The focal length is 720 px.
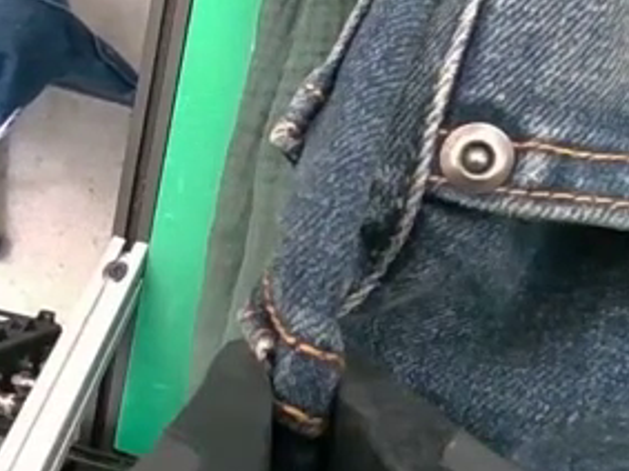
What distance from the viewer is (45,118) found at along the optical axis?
3.966 ft

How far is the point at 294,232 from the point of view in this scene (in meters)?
0.094

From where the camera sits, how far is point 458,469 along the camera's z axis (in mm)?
65

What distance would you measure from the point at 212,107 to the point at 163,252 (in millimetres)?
75

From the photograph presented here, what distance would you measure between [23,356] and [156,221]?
16.1 centimetres

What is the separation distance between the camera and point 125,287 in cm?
33.3

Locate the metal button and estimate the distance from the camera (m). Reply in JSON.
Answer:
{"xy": [472, 154], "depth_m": 0.107}

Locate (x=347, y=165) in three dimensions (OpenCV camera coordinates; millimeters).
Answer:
(4, -9, 96)

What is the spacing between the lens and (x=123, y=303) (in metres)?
0.329

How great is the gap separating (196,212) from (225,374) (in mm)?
270

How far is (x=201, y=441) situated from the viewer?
0.221 feet

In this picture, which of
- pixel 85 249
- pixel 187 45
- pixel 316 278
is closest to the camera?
pixel 316 278

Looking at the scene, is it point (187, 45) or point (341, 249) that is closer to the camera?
point (341, 249)

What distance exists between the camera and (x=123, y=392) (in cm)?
35.4

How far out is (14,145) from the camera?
1.213 metres

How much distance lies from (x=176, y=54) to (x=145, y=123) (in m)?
0.037

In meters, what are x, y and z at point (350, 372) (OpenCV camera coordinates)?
(0.004, 0.017, 0.089)

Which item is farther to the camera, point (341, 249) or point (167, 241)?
point (167, 241)
